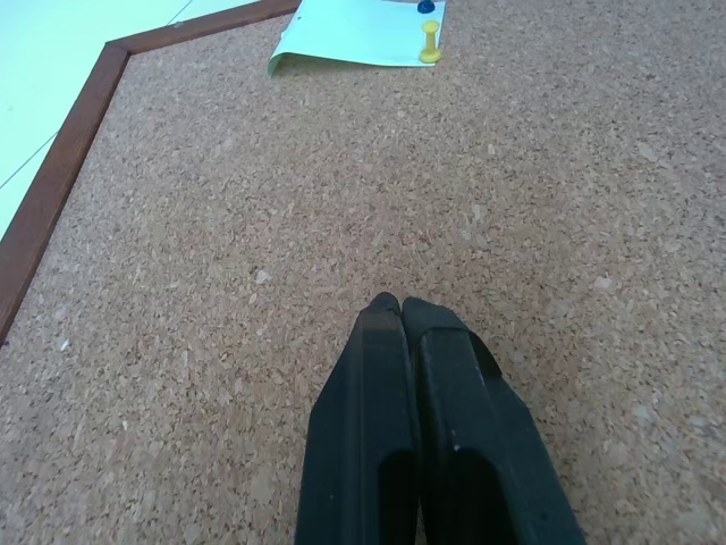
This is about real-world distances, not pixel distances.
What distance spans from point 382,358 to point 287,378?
0.132 feet

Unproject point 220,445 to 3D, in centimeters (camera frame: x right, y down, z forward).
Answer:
(-3.2, 3.8, 9.9)

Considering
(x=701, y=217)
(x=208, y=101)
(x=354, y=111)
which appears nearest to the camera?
(x=701, y=217)

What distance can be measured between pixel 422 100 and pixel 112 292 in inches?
4.68

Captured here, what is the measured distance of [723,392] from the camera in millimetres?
86

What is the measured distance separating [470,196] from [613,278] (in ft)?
0.140

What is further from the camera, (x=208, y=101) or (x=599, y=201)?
(x=208, y=101)

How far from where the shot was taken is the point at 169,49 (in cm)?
22.2

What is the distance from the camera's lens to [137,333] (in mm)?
122

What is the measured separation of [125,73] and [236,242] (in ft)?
0.479

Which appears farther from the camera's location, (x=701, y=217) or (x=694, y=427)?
(x=701, y=217)

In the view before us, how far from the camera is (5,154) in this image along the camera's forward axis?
215 mm

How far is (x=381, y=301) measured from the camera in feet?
0.326

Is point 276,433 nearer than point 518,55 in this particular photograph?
Yes

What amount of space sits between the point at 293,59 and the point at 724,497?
0.649 ft

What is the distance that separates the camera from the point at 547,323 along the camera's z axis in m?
0.101

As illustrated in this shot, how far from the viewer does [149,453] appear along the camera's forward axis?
0.101 meters

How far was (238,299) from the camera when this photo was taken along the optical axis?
0.399 feet

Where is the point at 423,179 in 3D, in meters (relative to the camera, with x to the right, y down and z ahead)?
(0.018, -0.029, 0.134)

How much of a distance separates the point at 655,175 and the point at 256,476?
0.125 metres

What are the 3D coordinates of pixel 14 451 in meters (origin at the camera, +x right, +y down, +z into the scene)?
(-0.086, 0.043, 0.108)

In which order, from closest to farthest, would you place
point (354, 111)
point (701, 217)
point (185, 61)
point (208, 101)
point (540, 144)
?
point (701, 217) → point (540, 144) → point (354, 111) → point (208, 101) → point (185, 61)

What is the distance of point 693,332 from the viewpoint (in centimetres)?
9.3
